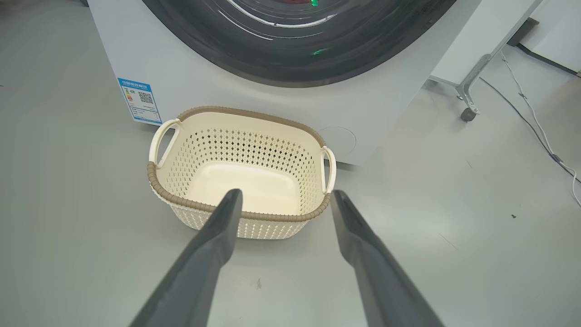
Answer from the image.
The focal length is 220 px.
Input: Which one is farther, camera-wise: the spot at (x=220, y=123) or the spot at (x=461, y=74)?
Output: The spot at (x=461, y=74)
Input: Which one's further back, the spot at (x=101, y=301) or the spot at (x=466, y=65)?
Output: The spot at (x=466, y=65)
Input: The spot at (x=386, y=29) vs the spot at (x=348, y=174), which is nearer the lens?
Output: The spot at (x=386, y=29)
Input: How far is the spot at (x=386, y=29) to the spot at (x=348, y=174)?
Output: 335 mm
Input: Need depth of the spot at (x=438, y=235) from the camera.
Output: 519 mm
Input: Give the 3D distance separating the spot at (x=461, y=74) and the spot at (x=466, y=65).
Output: 37 mm
